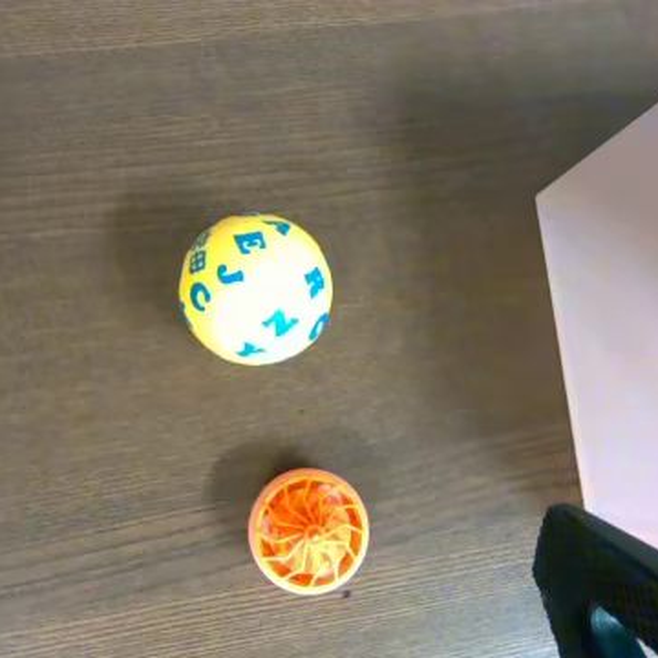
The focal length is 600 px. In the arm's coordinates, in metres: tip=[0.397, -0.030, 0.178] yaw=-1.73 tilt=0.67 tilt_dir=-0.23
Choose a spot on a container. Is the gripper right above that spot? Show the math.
Container: at (635, 366)
Where the gripper would land: (235, 487)
Error right in the image ≈ 0.167 m
Error up in the image ≈ 0.051 m
Image right, in the arm's axes = (cos(yaw), sin(yaw)) = (cos(-1.73), sin(-1.73)) = (-0.159, -0.987)
Image up, in the arm's axes = (-sin(yaw), cos(yaw)) = (0.987, -0.159)
Move = error right × image right + error up × image up = 0.167 × (-0.159, -0.987) + 0.051 × (0.987, -0.159) = (0.024, -0.173) m
Target = tip + move = (0.397, -0.030) + (0.024, -0.173) = (0.421, -0.203) m
Distance to move = √(0.024² + (-0.173)²) = 0.175 m
Lined up (within 0.02 m)? 0.175 ≥ 0.02, so no
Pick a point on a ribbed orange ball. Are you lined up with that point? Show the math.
Ribbed orange ball: at (311, 530)
Where the gripper would land: (235, 487)
Error right in the image ≈ 0.032 m
Error up in the image ≈ -0.017 m
Image right, in the arm's axes = (cos(yaw), sin(yaw)) = (cos(-1.73), sin(-1.73)) = (-0.159, -0.987)
Image up, in the arm's axes = (-sin(yaw), cos(yaw)) = (0.987, -0.159)
Move = error right × image right + error up × image up = 0.032 × (-0.159, -0.987) + (-0.017) × (0.987, -0.159) = (-0.022, -0.029) m
Target = tip + move = (0.397, -0.030) + (-0.022, -0.029) = (0.375, -0.059) m
Distance to move = √((-0.022)² + (-0.029)²) = 0.036 m
Lined up (within 0.02 m)? 0.036 ≥ 0.02, so no
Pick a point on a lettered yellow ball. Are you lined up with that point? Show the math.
Lettered yellow ball: at (254, 289)
Where the gripper would land: (235, 487)
Error right in the image ≈ 0.006 m
Error up in the image ≈ 0.077 m
Image right, in the arm's axes = (cos(yaw), sin(yaw)) = (cos(-1.73), sin(-1.73)) = (-0.159, -0.987)
Image up, in the arm's axes = (-sin(yaw), cos(yaw)) = (0.987, -0.159)
Move = error right × image right + error up × image up = 0.006 × (-0.159, -0.987) + 0.077 × (0.987, -0.159) = (0.075, -0.018) m
Target = tip + move = (0.397, -0.030) + (0.075, -0.018) = (0.472, -0.048) m
Distance to move = √(0.075² + (-0.018)²) = 0.077 m
Lined up (within 0.02 m)? 0.077 ≥ 0.02, so no
